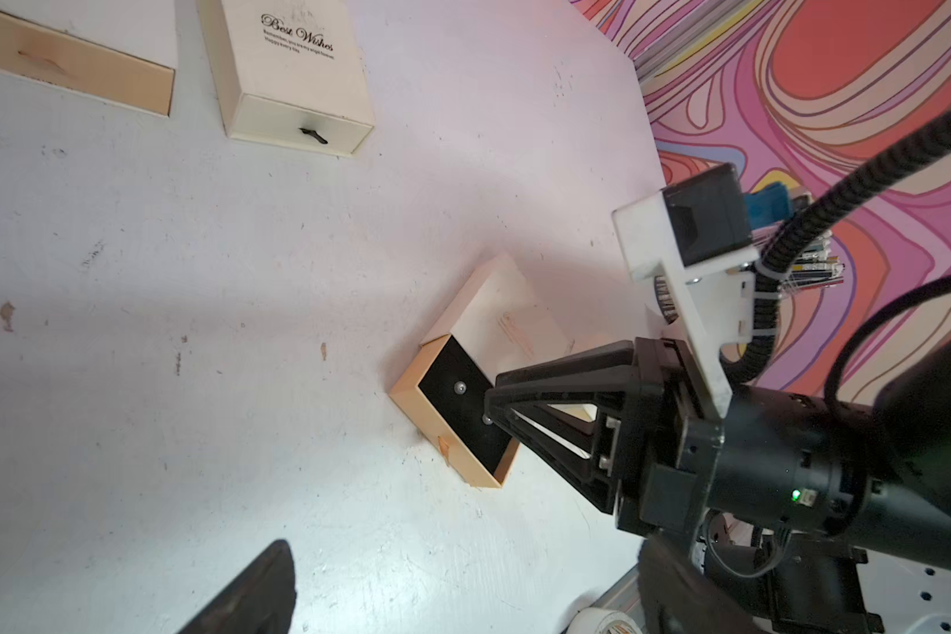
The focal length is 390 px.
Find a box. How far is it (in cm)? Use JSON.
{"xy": [282, 49], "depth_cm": 21.0}
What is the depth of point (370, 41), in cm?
30.4
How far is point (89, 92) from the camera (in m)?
0.178
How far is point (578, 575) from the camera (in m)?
0.323
